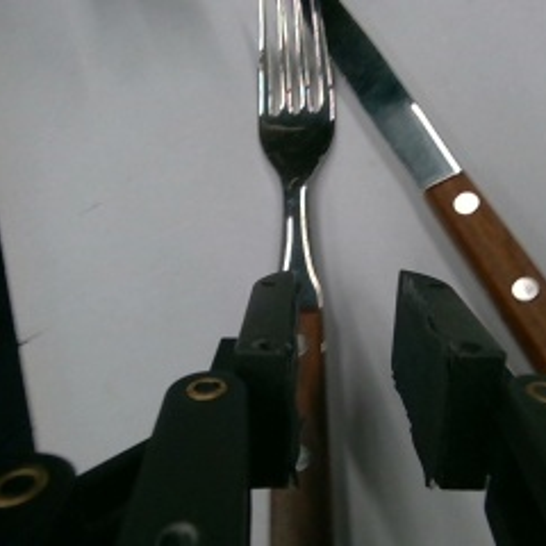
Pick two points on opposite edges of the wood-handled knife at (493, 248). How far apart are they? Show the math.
True size ≈ 1.4 cm
Edges: (471, 265), (513, 234)
Apparent size = √((513 − 471)² + (265 − 234)²) = 52 px
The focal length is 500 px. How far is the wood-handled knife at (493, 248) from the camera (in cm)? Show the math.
Depth = focal length × true size ÷ apparent size = 500 × 1.4 ÷ 52 = 13.5 cm
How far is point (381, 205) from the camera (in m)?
0.14
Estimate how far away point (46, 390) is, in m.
0.14
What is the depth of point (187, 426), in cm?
6.0
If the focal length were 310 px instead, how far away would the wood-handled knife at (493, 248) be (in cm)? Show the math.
Depth = focal length × true size ÷ apparent size = 310 × 1.4 ÷ 52 = 8.3 cm
